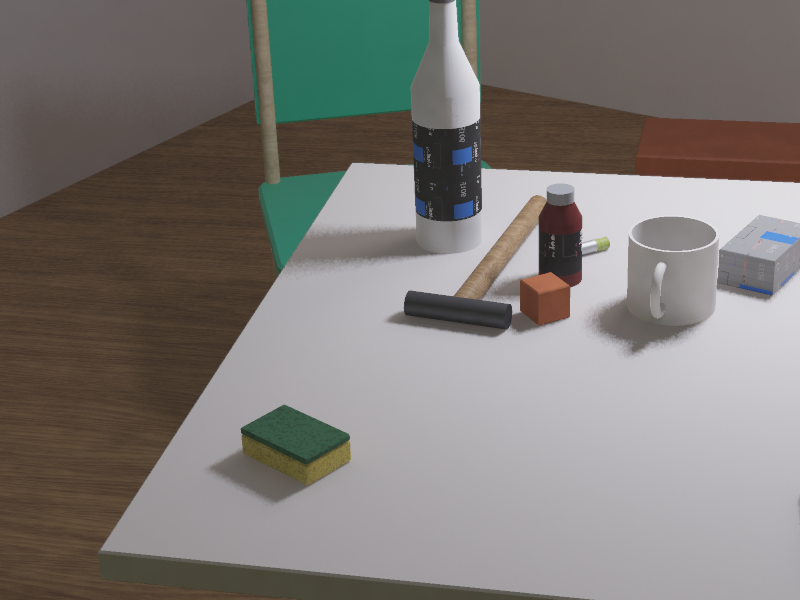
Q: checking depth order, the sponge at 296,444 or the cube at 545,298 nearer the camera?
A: The sponge.
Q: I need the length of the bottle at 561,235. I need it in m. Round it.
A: 0.1 m.
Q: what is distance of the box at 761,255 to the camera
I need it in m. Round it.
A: 1.7 m.
